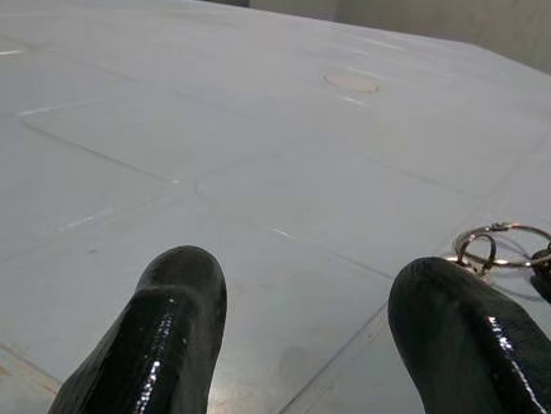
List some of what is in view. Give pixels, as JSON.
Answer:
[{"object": "ring", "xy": [503, 247]}]

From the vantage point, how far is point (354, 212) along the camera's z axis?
250 millimetres

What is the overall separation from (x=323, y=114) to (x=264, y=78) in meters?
0.088

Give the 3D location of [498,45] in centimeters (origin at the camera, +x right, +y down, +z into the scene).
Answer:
(43.6, -31.6, 102.3)

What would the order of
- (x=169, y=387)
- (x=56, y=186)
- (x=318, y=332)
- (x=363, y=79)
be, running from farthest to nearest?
(x=363, y=79) → (x=56, y=186) → (x=318, y=332) → (x=169, y=387)

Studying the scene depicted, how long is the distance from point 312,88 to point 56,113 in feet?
0.727

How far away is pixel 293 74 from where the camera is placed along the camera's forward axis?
0.478 m

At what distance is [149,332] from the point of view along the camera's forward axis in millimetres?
68

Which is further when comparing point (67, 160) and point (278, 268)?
point (67, 160)

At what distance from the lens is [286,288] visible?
18.8 centimetres

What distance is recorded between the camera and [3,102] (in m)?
0.299

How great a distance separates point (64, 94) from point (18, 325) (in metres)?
0.214

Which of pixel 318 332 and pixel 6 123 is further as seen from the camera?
pixel 6 123

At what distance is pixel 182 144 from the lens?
288 mm

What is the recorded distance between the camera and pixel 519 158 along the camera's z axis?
0.368 meters

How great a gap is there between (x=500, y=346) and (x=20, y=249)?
0.166m

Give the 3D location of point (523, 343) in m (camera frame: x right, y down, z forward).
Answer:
(0.033, 0.018, 0.069)

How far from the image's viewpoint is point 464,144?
377 mm
